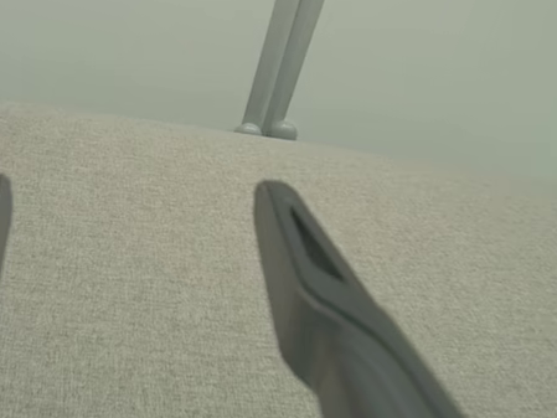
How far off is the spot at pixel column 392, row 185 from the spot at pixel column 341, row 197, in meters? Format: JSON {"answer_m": 0.065}
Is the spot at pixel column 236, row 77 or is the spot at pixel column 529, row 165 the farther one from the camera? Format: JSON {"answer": "spot at pixel column 529, row 165"}
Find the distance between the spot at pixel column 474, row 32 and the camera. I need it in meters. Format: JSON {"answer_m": 0.868}
